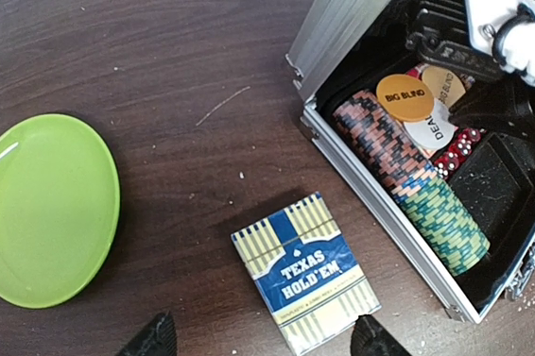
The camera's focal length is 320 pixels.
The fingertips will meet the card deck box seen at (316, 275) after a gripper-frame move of 3 cm to the right, 5 cm down and 8 cm forward.
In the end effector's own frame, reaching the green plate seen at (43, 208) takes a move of 17 cm to the left, 3 cm down and 11 cm forward.
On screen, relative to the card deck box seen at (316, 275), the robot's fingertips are lower.
